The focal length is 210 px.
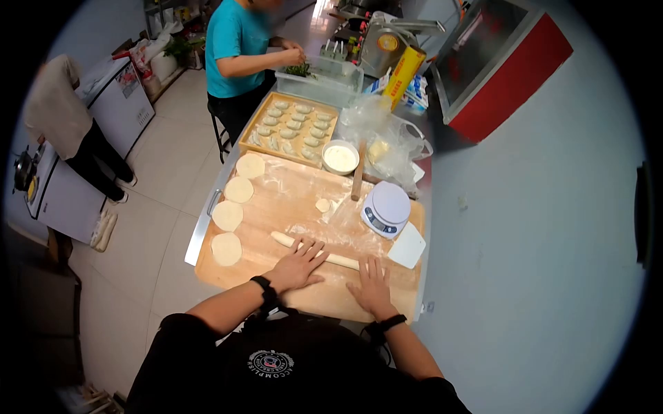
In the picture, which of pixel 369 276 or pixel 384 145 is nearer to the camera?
pixel 369 276

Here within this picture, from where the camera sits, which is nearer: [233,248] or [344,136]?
[233,248]

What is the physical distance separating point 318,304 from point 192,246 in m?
0.410

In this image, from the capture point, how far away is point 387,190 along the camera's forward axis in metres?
0.684

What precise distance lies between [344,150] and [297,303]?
1.724 feet

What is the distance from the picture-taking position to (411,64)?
2.024 feet

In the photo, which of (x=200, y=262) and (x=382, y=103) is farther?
(x=382, y=103)

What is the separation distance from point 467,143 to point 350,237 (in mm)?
861

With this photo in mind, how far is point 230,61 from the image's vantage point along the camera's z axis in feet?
1.801

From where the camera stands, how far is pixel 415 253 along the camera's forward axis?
669 mm

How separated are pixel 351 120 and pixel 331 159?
197 mm

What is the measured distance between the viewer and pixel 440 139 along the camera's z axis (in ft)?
3.507

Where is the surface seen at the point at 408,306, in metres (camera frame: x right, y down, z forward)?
(0.266, 0.301, 0.609)

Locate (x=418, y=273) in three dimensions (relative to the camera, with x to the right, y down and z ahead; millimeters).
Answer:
(315, 200, 657)

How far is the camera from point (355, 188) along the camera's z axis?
65.5 centimetres

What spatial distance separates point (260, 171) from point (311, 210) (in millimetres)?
206

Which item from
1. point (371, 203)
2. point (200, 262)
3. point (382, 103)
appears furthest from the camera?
point (382, 103)

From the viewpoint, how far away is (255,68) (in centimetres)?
61.5

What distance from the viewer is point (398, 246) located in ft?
2.188

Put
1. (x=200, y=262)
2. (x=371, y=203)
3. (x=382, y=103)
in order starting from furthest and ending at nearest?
(x=382, y=103), (x=371, y=203), (x=200, y=262)

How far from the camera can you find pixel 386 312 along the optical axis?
0.461 metres

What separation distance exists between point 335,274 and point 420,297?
1.092 ft

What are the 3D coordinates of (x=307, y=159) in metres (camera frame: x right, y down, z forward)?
(-0.063, -0.183, 0.696)
